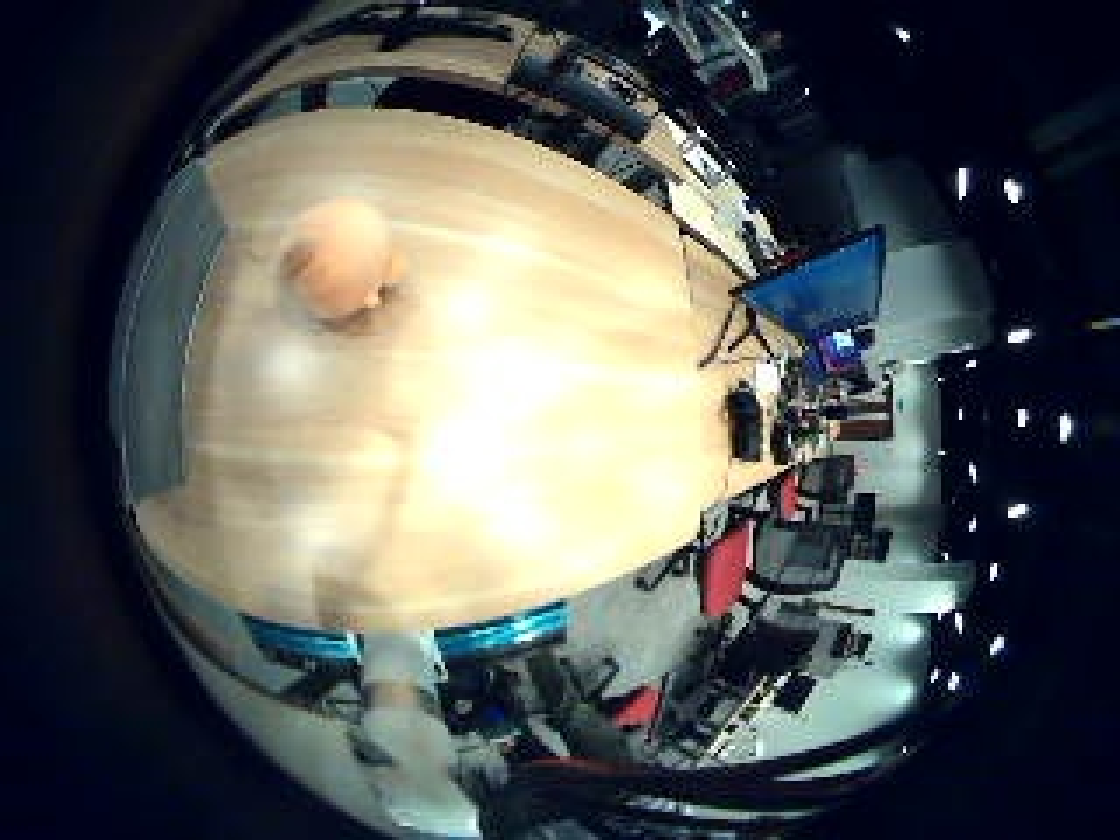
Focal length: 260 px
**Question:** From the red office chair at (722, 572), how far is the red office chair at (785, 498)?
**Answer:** It's about 0.983m.

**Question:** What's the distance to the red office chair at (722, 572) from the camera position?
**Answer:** The camera is 0.948m from the red office chair at (722, 572).

